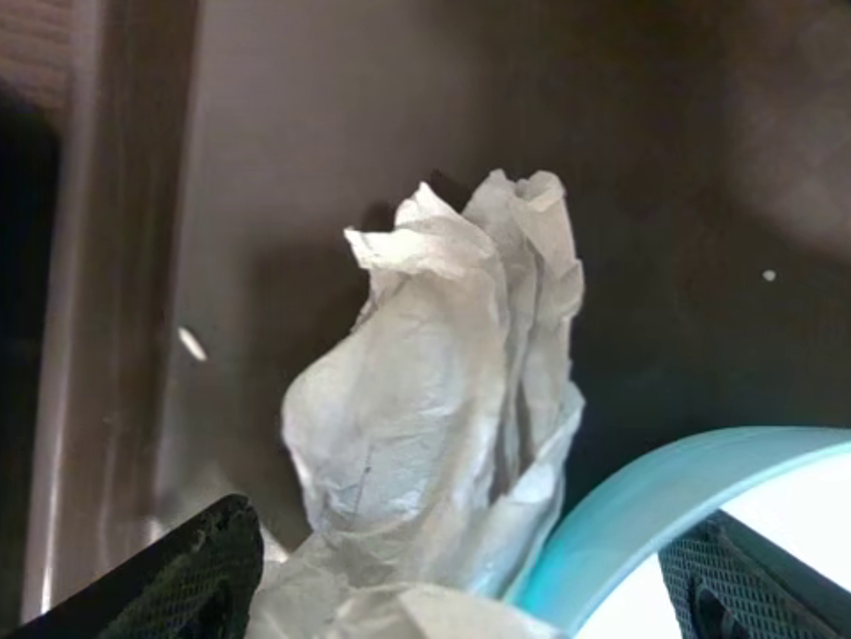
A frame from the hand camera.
(1) Want the light blue bowl at (681, 480) closer to the image centre? Push it from which side, right or left?
Solution: right
(2) Scanning sideways across the image, starting from which edge, left or right, would the light blue bowl at (681, 480) turn up later?
Solution: left
